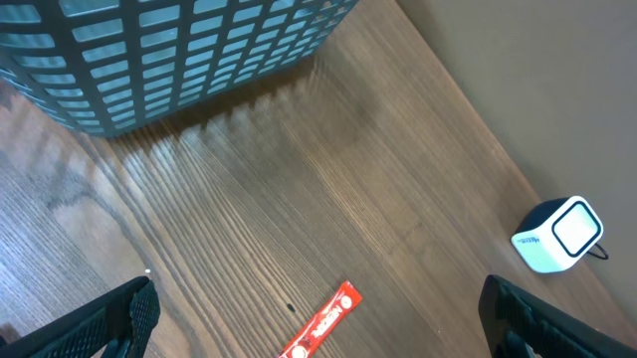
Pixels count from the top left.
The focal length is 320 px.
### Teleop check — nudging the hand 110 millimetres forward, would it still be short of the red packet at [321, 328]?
Yes

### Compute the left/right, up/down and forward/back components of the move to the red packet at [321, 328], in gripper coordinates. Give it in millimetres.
4 right / 267 down / 205 forward

